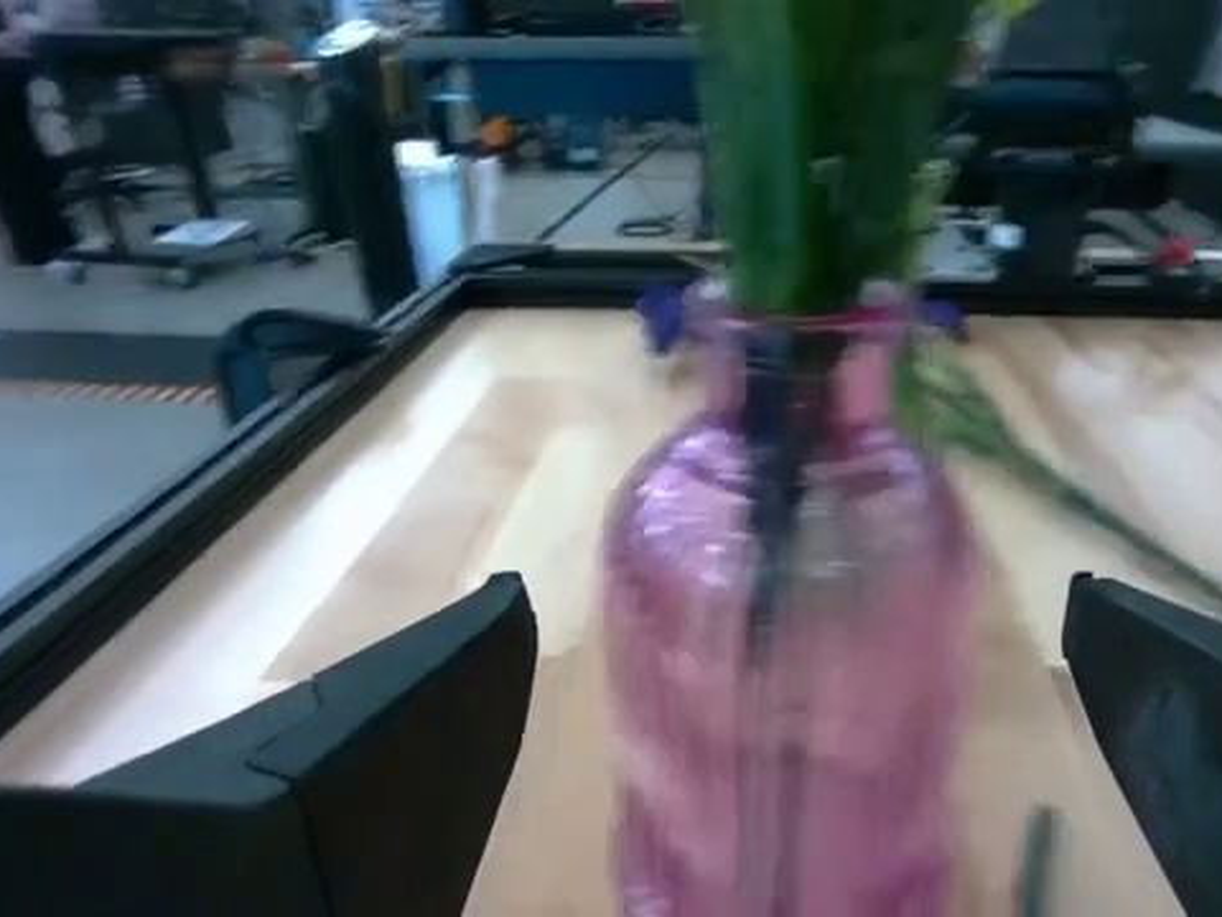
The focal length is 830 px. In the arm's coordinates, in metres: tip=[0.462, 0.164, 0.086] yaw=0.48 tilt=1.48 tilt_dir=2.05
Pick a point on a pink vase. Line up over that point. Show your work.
Pink vase: pixel (787, 635)
Where the gripper would land: (807, 664)
Gap right in the image ≈ -0.002 m
Gap up in the image ≈ 0.002 m
Image right, in the arm's axes = (cos(yaw), sin(yaw)) = (cos(0.48), sin(0.48)) = (0.887, 0.462)
Image up, in the arm's axes = (-sin(yaw), cos(yaw)) = (-0.462, 0.887)
Move = gap right × image right + gap up × image up = -0.002 × (0.887, 0.462) + 0.002 × (-0.462, 0.887) = (-0.003, 0.001) m
Goal = tip + move = (0.462, 0.164) + (-0.003, 0.001) = (0.459, 0.165) m
Length of the move = √((-0.003)² + 0.001²) = 0.003 m
Lined up before moving (within 0.02 m)? 0.003 < 0.02, so yes
